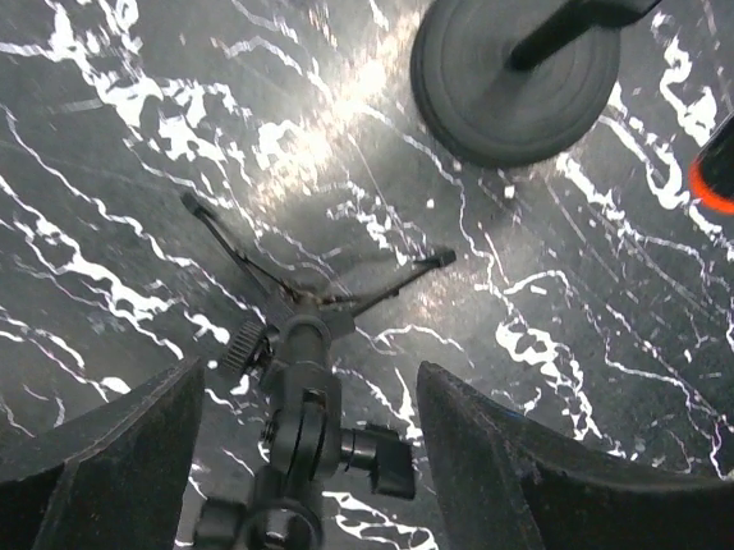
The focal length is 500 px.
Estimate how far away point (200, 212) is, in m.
0.302
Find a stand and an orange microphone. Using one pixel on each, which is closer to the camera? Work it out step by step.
Stand: at (508, 92), depth: about 27.7 cm
Orange microphone: at (712, 169), depth: about 18.8 cm
Compare the depths: 18.8 < 27.7
Closer to the camera: orange microphone
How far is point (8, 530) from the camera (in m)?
0.054
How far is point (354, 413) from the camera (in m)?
0.331
